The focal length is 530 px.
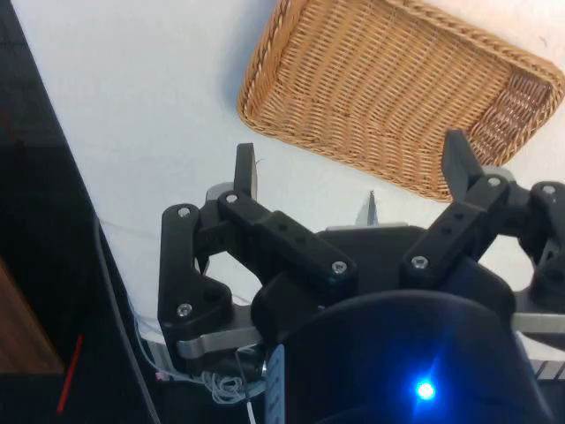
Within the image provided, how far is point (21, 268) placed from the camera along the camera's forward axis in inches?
56.76

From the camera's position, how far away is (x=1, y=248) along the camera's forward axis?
1.484 metres

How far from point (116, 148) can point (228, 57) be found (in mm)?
192

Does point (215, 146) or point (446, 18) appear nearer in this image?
point (446, 18)

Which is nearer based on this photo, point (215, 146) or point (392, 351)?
point (392, 351)

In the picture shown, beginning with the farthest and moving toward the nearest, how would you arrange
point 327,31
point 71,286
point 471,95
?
1. point 71,286
2. point 471,95
3. point 327,31

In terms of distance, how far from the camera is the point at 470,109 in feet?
1.978

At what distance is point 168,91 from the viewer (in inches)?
23.84

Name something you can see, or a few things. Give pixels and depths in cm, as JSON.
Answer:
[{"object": "woven wicker basket", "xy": [380, 71], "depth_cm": 56.9}]

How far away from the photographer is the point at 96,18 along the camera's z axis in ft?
1.796

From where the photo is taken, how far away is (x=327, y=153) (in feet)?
1.923

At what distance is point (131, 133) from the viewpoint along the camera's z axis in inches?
25.51

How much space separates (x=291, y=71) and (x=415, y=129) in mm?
162

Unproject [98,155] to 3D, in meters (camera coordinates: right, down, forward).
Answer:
(-0.232, -0.082, 0.673)

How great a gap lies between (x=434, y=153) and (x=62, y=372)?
91.9 centimetres

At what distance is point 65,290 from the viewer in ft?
4.642

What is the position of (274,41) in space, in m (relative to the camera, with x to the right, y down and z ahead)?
(-0.009, -0.166, 0.499)

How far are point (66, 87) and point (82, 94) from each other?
18 millimetres
